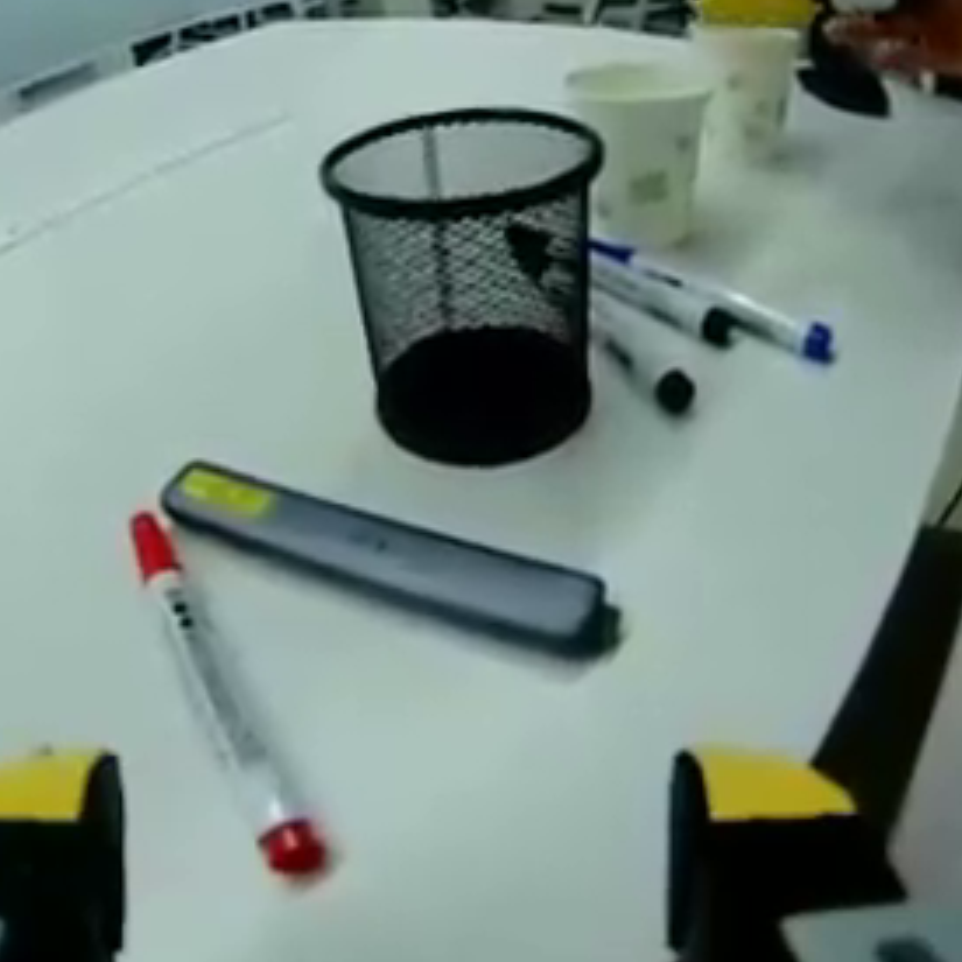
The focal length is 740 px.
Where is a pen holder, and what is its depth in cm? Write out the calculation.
Location: (481, 337)
Opposite edges: (358, 286), (585, 286)
Apparent size = 585 − 358 = 227 px
True size ≈ 7.0 cm
Depth = focal length × true size / apparent size = 740 × 7.0 / 227 = 22.8 cm
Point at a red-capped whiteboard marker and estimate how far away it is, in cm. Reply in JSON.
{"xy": [285, 830], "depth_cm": 14.7}
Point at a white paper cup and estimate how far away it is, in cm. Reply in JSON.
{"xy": [641, 110], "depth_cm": 29.9}
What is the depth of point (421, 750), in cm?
17.2
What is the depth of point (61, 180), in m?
0.630
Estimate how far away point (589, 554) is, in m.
0.213
